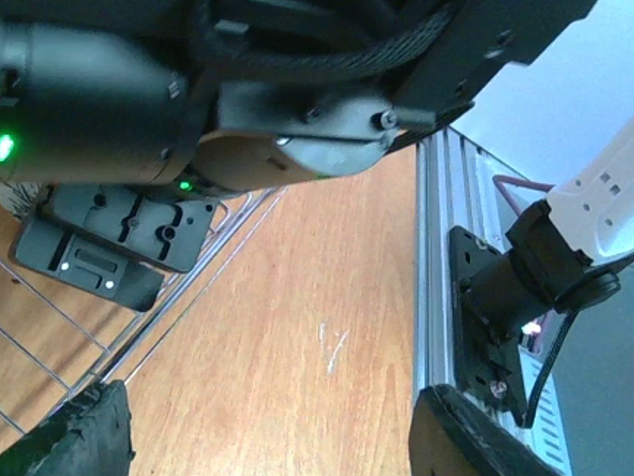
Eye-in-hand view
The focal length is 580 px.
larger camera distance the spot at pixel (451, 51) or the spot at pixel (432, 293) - The spot at pixel (432, 293)
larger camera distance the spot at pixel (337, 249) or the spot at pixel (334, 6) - The spot at pixel (337, 249)
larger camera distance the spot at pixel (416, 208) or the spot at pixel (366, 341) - The spot at pixel (416, 208)
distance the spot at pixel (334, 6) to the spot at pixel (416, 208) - 510 mm
